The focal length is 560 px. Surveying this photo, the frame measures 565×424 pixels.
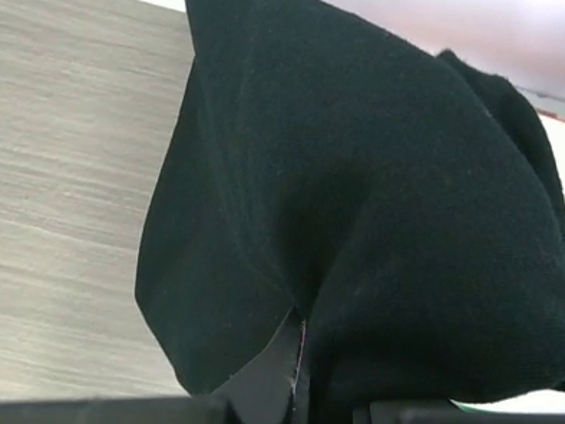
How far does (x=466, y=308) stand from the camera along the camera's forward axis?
0.294 feet

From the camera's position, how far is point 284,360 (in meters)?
0.10

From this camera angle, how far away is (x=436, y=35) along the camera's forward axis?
438mm

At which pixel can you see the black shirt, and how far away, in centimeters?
(357, 192), 11.0 centimeters

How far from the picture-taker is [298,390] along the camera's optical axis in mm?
87

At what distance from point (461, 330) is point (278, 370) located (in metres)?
0.03

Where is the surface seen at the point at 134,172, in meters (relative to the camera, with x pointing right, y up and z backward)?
(-0.115, 0.030, -0.459)

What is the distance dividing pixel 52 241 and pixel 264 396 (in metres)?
0.41

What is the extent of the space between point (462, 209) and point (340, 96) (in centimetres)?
4.1

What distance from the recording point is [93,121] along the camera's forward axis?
0.47 m

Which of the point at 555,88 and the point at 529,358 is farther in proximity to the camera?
the point at 555,88

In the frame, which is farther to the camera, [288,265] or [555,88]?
[555,88]

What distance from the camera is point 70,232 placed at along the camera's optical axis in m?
0.45

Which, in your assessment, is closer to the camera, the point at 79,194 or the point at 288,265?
the point at 288,265

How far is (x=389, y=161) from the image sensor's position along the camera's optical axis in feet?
0.36

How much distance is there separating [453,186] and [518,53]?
1.260ft

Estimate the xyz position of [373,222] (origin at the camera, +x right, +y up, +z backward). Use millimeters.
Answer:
(17, -2, -104)

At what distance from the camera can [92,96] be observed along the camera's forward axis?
46.8 centimetres
